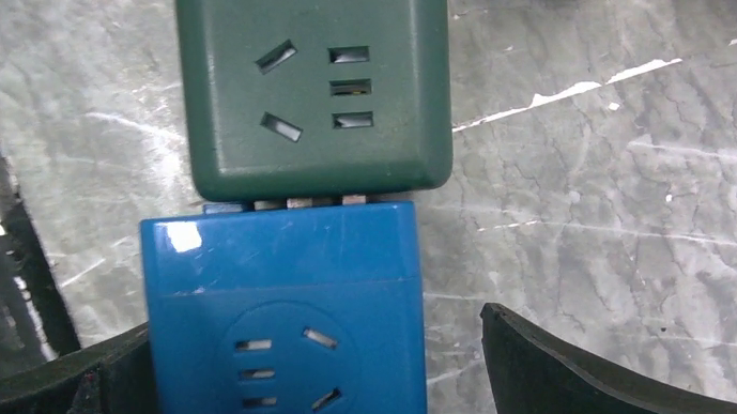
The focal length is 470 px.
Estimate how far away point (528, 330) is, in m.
0.116
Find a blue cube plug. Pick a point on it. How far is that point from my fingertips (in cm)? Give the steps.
Where the fingertips would meet: pixel (343, 313), depth ~ 14.9 cm
Blue cube plug: pixel (285, 288), depth ~ 9.4 cm
Forward = object depth - fingertip depth = 9.4 - 14.9 = -5.5 cm
Right of the fingertips ~ -1.0 cm
Down from the fingertips ~ -1.2 cm
Distance = sqrt(forward**2 + right**2 + down**2) = sqrt((-5.5)**2 + (-1.0)**2 + (-1.2)**2) = 5.7 cm
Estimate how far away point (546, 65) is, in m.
0.149
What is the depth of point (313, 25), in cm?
9.1
